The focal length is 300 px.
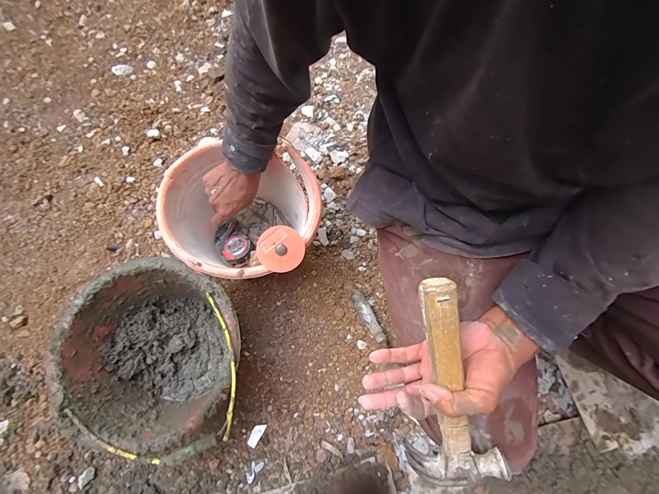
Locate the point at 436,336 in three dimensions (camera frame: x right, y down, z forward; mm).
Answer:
(114, 95, 315)

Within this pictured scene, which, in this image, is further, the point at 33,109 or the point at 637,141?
the point at 33,109

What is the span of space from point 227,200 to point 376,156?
304mm

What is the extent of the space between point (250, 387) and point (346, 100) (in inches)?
30.77

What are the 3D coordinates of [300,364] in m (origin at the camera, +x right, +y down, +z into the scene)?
(-0.064, 0.258, 0.650)

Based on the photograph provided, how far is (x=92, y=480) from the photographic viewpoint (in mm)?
559

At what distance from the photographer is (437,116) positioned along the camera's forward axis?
0.929 feet

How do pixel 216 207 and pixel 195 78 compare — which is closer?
pixel 216 207

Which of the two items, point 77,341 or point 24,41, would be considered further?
point 24,41

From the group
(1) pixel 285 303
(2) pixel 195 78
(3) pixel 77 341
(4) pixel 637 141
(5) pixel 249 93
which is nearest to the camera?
(4) pixel 637 141

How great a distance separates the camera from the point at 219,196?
56.5 cm

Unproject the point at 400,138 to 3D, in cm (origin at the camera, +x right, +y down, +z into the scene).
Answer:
(8.6, -13.1, 35.9)

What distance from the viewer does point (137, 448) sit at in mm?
416

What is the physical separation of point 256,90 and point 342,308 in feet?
1.54

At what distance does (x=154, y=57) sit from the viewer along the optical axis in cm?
87.0

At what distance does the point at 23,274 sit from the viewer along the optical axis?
2.192 ft

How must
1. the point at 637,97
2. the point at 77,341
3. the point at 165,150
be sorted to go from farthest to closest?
the point at 165,150
the point at 77,341
the point at 637,97

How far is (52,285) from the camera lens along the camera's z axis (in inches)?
26.07

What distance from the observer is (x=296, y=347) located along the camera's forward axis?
66.1 centimetres

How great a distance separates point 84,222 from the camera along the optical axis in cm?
70.3

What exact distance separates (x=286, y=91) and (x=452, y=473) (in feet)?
1.74

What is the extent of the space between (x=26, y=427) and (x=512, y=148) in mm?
918

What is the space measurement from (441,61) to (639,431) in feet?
2.72
